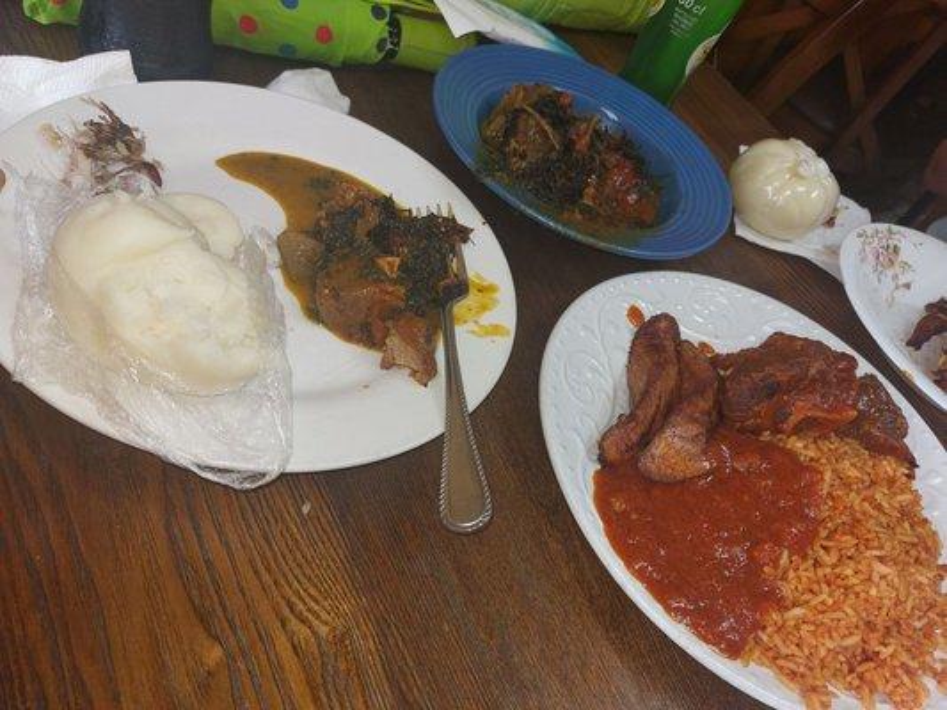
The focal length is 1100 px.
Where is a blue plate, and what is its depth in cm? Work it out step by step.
Position in the image: (619, 112)
Edge pixels: (445, 66), (729, 222)
Span in the image = √((729 - 445)² + (222 - 66)²) = 324 px
Physical span ≈ 23.1 cm
Distance = focal length · physical span / span in the image = 1100 · 23.1 / 324 = 78.4 cm
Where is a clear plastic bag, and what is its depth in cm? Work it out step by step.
Position in the image: (134, 382)
Edge pixels: (16, 226), (283, 464)
Span in the image = √((283 - 16)² + (464 - 226)²) = 358 px
Physical span ≈ 17.6 cm
Distance = focal length · physical span / span in the image = 1100 · 17.6 / 358 = 54.1 cm
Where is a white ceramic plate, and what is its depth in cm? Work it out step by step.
Position in the image: (898, 295)
Edge pixels: (878, 224), (944, 410)
Span in the image = √((944 - 878)² + (410 - 224)²) = 197 px
Physical span ≈ 14.8 cm
Distance = focal length · physical span / span in the image = 1100 · 14.8 / 197 = 82.6 cm
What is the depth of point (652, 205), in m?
0.779
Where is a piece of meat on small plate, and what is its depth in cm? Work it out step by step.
Position in the image: (645, 389)
Edge pixels: (620, 462), (668, 315)
Span in the image = √((668 - 620)² + (462 - 315)²) = 155 px
Physical span ≈ 9.1 cm
Distance = focal length · physical span / span in the image = 1100 · 9.1 / 155 = 64.6 cm
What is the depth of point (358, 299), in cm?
61.6
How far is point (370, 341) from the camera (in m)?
0.622
